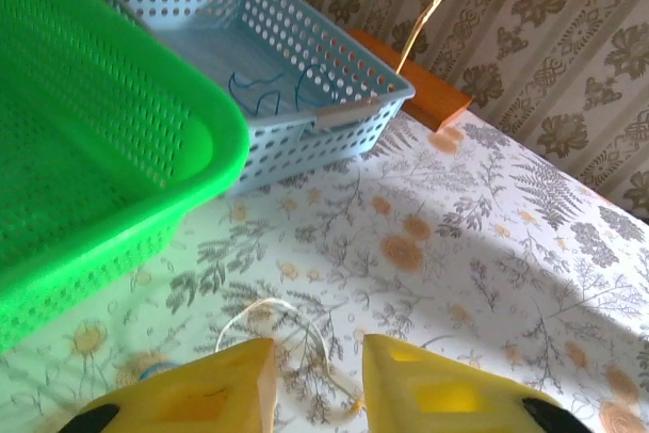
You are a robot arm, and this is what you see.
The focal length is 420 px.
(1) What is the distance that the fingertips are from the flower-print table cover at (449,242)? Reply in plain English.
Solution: About 318mm from the flower-print table cover at (449,242).
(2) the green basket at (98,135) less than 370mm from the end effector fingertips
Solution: yep
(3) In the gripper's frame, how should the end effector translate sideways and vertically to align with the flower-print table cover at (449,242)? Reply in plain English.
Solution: It's 125mm right and 128mm down.
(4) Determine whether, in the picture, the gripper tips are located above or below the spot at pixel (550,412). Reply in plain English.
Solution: The gripper tips appear above the spot at pixel (550,412) in the picture.
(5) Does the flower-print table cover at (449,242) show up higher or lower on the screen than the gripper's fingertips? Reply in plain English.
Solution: The flower-print table cover at (449,242) is higher in the image.
